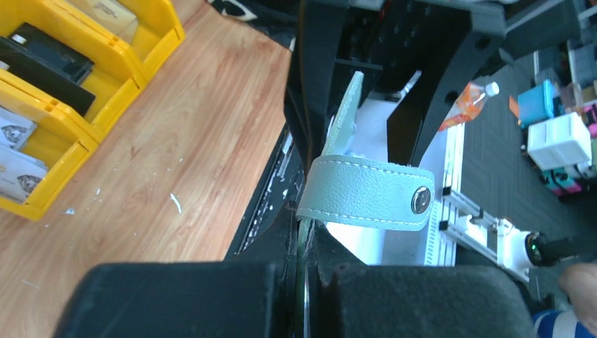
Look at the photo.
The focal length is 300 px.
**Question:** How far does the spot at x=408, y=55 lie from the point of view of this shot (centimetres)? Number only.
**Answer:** 18.0

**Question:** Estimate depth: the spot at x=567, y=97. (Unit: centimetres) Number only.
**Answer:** 367.1

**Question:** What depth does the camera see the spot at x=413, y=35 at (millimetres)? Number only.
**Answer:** 166

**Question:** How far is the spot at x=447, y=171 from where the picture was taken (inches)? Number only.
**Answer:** 36.6

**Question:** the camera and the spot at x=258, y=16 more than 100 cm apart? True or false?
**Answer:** False

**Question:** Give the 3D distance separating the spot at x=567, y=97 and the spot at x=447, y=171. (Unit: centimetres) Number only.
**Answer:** 401.3

